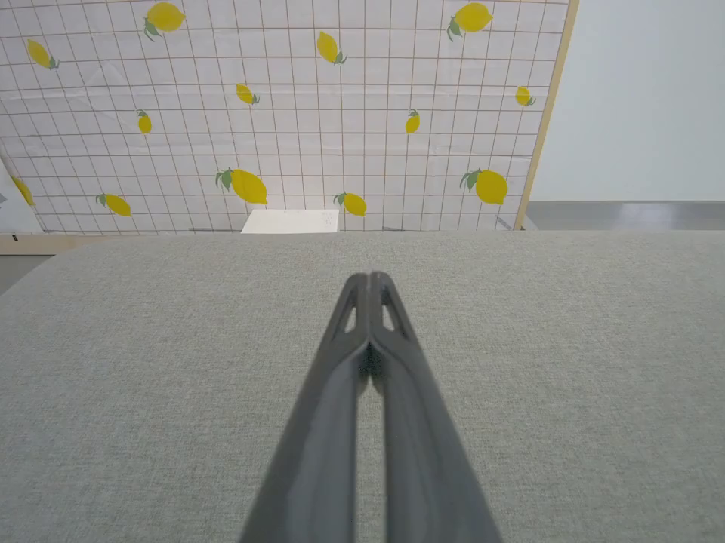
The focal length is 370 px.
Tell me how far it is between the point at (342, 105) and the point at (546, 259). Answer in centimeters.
59.6 cm
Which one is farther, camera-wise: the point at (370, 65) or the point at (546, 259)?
the point at (370, 65)
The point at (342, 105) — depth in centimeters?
79.5 cm
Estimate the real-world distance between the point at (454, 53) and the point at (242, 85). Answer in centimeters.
44.7 cm
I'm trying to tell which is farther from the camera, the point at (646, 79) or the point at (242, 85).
the point at (646, 79)
